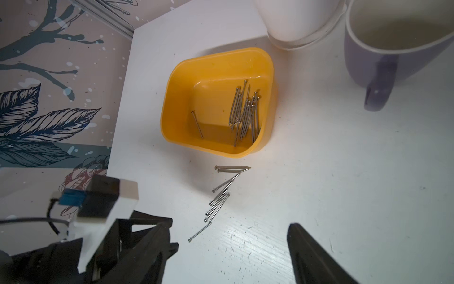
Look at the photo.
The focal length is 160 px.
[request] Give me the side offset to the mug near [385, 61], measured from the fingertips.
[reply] 13.9 cm right
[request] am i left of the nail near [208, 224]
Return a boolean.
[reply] false
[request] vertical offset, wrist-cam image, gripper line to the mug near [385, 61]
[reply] 8.3 cm up
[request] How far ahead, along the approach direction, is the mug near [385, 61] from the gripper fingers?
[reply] about 9.4 cm
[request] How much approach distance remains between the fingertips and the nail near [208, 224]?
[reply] about 15.7 cm
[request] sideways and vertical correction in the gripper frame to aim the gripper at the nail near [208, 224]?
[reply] 4.0 cm left, 20.0 cm down
